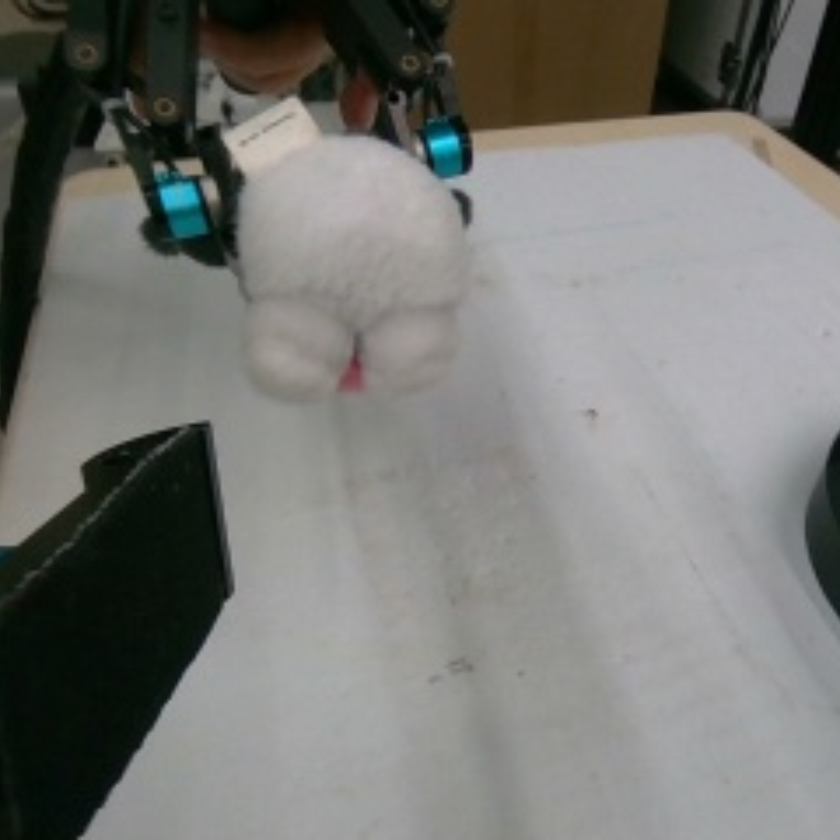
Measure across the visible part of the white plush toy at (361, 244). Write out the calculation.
True size ≈ 4.4 cm
Opposite edges: (235, 252), (465, 239)
Size in the image = √((465 − 235)² + (252 − 239)²) = 230 px
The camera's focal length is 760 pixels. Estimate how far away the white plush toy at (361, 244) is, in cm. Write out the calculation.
Distance from the camera = focal length × true size / size in the image = 760 × 4.4 / 230 = 14.5 cm
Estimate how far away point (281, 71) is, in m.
0.245
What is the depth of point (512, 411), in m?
0.362
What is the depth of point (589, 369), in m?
0.389
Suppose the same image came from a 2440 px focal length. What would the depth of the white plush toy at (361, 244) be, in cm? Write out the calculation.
Distance from the camera = focal length × true size / size in the image = 2440 × 4.4 / 230 = 46.7 cm
